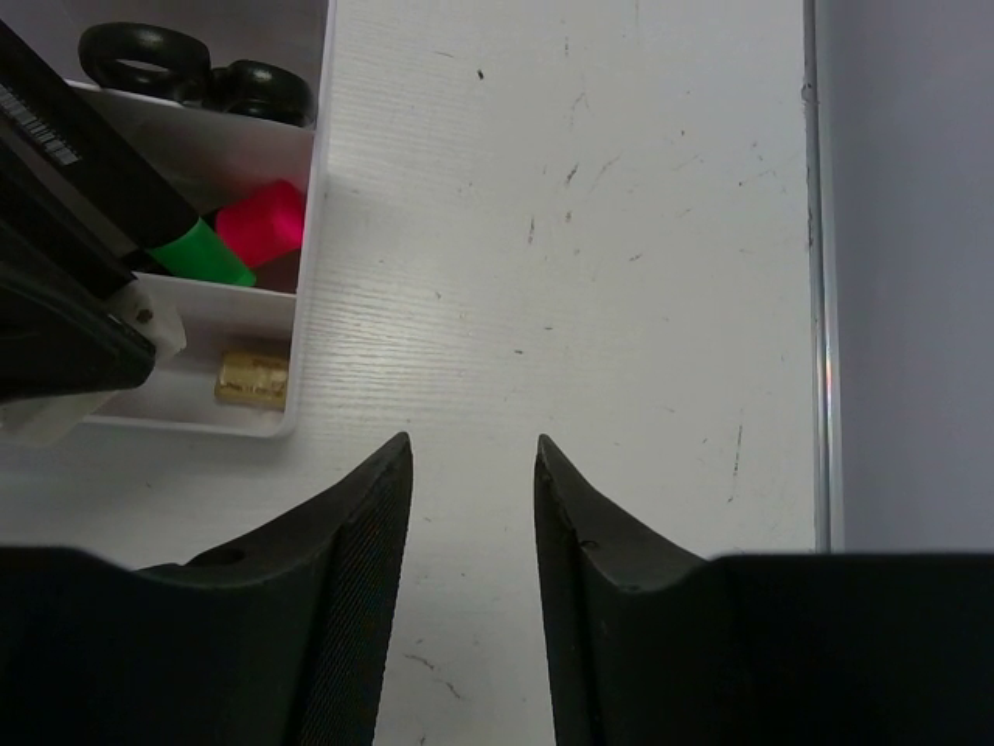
Straight-line range from the fingertips to the black-green marker at [56, 123]: 15.6 centimetres.
Distance from the claw tips to the scissors at [177, 73] is estimated at 13.0 centimetres.
